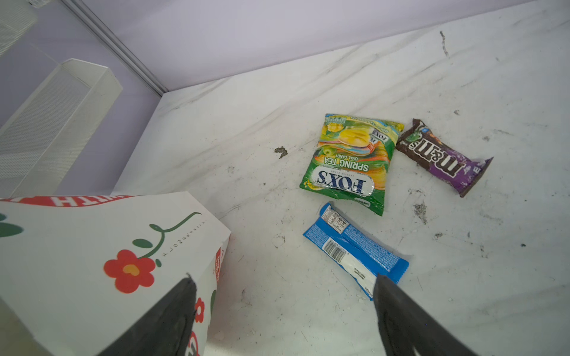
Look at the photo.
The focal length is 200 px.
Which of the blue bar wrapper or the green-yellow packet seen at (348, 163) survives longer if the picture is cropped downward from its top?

the blue bar wrapper

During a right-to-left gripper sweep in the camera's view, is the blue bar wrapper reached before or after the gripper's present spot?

before

